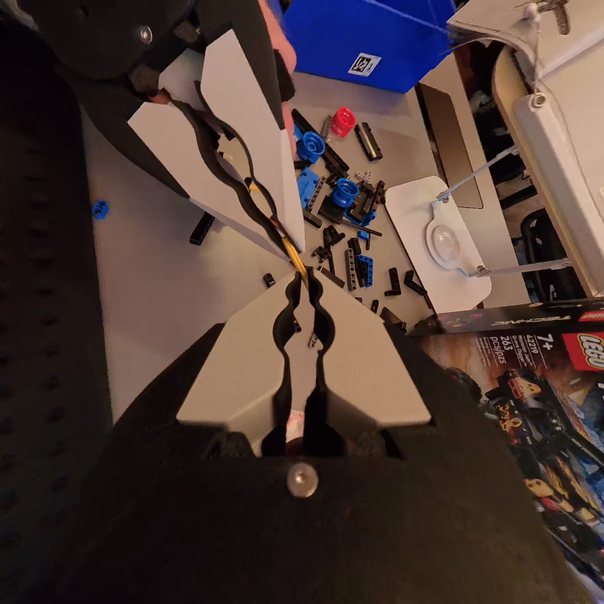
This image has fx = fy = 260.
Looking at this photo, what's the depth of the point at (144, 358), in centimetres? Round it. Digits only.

22

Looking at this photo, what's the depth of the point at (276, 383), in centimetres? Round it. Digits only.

7

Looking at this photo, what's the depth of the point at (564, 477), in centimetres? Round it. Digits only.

23

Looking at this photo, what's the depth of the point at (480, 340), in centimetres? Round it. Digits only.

26

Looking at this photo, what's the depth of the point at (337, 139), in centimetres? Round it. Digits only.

37

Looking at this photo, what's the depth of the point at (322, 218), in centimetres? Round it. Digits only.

33

